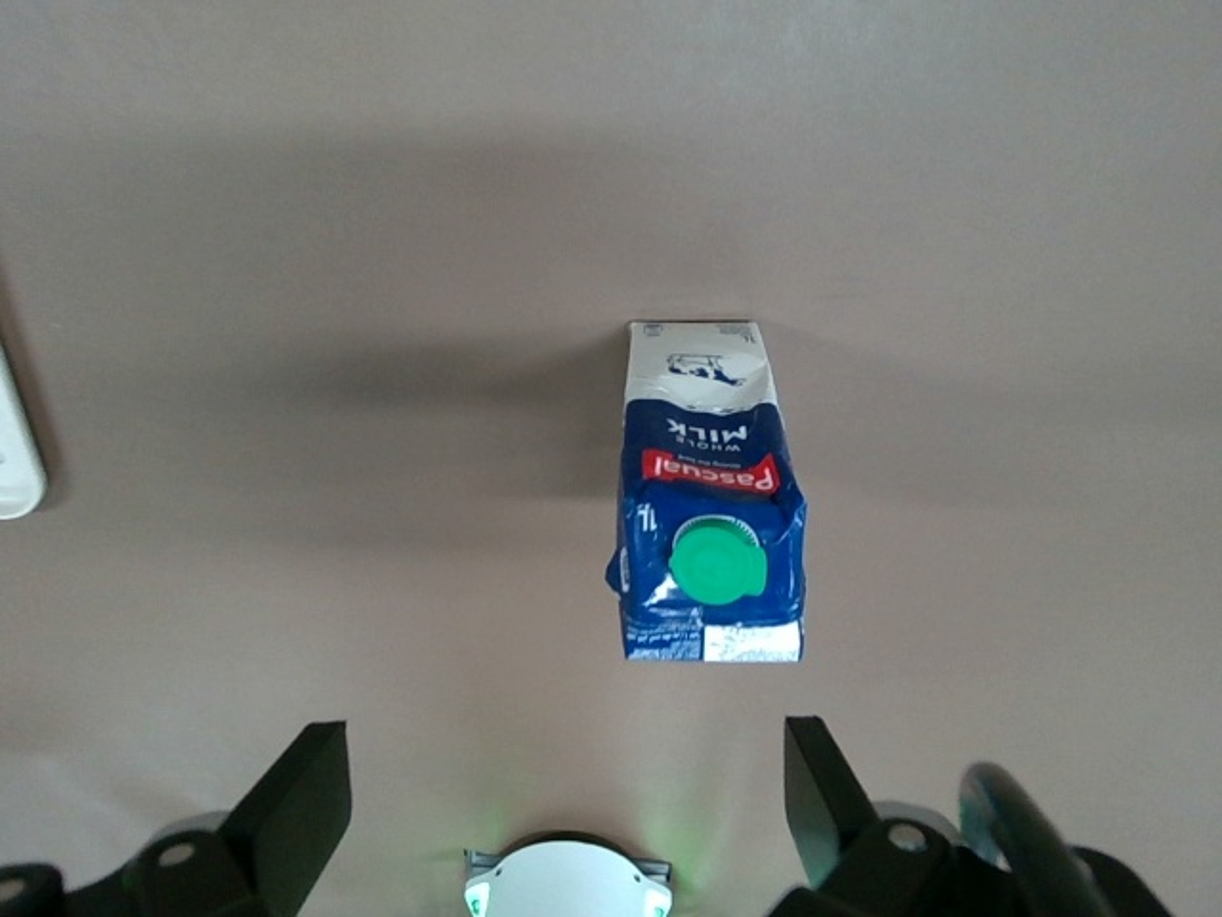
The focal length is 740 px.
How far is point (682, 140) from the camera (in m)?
0.39
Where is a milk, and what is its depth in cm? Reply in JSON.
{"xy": [705, 516], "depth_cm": 27.1}
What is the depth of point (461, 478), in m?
0.49
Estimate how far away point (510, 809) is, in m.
0.63
